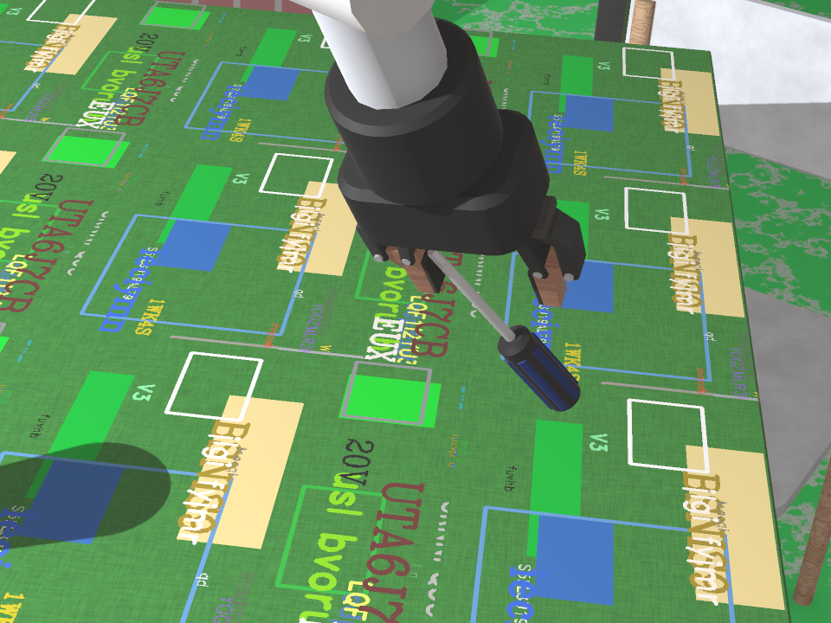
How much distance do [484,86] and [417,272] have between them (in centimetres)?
14.3

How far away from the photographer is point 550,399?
77.2cm

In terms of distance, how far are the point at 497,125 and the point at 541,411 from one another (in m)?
0.42

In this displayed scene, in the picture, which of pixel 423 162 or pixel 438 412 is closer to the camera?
pixel 423 162

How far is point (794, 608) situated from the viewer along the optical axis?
2084mm

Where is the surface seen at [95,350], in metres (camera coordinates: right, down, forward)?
(-0.229, 0.028, 1.031)

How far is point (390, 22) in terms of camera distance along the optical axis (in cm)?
52.3

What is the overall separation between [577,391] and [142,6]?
951mm

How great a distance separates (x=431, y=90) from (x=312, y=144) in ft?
2.45

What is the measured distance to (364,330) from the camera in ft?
3.50

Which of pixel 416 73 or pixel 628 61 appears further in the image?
pixel 628 61

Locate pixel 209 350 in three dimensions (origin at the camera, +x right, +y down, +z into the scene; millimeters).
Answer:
(-149, 28, 1038)

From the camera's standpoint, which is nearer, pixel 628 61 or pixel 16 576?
pixel 16 576

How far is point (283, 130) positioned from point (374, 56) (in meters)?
0.79

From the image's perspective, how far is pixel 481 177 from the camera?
609 mm

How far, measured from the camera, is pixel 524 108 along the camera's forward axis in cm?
139.7

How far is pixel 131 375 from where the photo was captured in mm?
1009

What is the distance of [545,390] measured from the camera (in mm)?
764

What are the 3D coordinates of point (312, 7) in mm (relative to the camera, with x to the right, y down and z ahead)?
(-38, -111, 528)

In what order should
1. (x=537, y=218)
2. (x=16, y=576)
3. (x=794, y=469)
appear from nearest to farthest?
(x=537, y=218)
(x=16, y=576)
(x=794, y=469)

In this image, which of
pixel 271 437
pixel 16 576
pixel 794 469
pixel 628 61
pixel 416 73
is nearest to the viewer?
pixel 416 73

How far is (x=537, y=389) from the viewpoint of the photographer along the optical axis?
2.519ft

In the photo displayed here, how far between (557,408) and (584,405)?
230 millimetres
